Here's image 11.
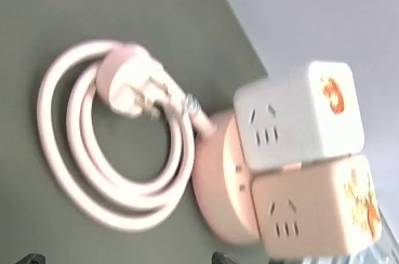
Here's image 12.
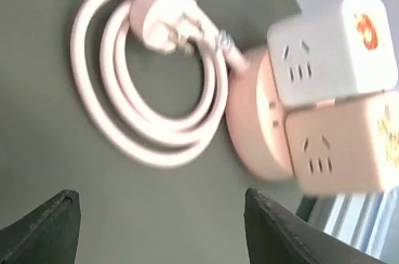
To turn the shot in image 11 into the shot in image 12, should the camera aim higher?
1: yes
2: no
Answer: 2
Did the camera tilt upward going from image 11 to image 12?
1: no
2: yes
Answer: 1
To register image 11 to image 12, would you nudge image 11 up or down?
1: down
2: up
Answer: 2
